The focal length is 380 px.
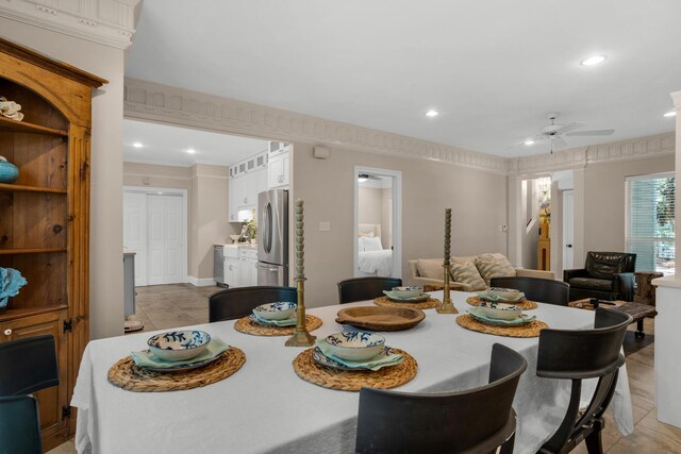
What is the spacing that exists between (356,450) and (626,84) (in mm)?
4016

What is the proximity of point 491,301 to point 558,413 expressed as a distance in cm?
62

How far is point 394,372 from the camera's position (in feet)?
3.39

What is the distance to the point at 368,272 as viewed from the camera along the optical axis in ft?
19.6

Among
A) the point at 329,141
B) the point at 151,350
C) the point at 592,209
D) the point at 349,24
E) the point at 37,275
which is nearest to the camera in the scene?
the point at 151,350

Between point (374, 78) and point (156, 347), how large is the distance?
2869mm

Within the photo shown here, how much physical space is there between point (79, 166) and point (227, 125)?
198cm

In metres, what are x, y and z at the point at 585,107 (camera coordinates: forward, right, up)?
(3.99, 2.60, 1.26)

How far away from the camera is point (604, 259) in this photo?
531 centimetres

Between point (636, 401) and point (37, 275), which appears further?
point (636, 401)

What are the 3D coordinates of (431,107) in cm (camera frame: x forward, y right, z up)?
(406, 98, 129)

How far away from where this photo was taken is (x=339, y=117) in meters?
4.45

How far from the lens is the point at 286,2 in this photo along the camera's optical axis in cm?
222

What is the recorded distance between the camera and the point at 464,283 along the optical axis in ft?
15.7

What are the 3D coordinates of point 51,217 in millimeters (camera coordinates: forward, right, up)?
(2047, -1572, 52)

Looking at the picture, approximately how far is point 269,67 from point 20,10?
158cm

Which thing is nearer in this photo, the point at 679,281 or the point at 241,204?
the point at 679,281

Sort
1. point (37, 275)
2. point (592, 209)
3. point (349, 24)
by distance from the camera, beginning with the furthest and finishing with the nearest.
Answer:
point (592, 209) → point (349, 24) → point (37, 275)

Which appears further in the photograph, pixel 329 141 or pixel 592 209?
pixel 592 209

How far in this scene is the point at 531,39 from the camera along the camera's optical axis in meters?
2.60

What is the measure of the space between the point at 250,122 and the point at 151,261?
496cm

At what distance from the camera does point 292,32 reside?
2.54m

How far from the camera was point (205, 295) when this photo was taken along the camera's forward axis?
6555 mm
